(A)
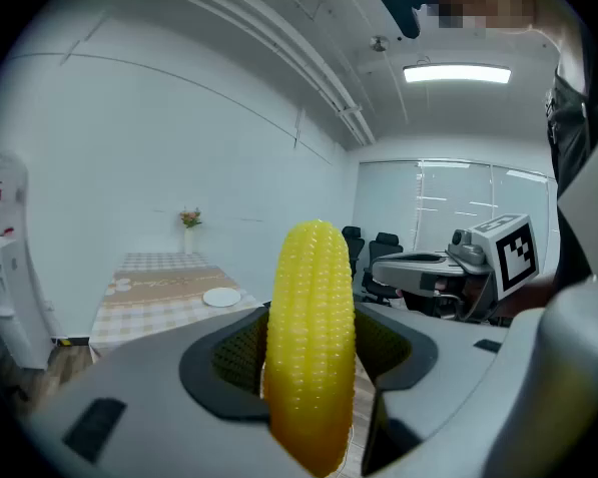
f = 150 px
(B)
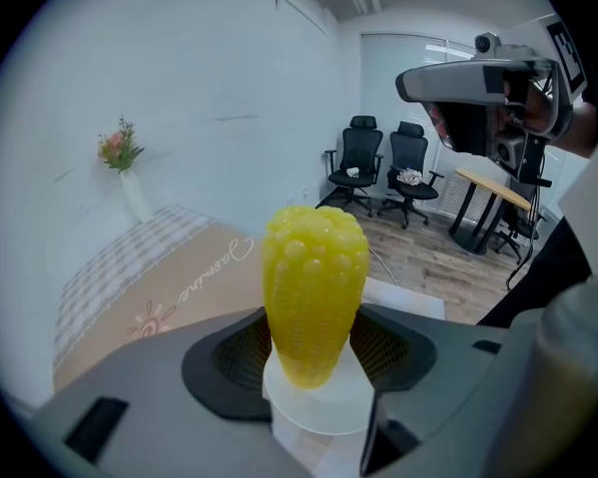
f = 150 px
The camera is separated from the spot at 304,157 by 4.2 feet.
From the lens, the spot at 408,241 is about 4.4 feet away.
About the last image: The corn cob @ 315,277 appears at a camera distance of 0.2 feet.
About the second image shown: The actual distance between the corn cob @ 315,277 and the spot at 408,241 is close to 5.5 feet.
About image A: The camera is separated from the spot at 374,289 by 5.4 feet.
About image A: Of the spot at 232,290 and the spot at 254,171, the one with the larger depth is the spot at 254,171.
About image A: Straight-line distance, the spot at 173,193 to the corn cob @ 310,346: 4.2 feet.
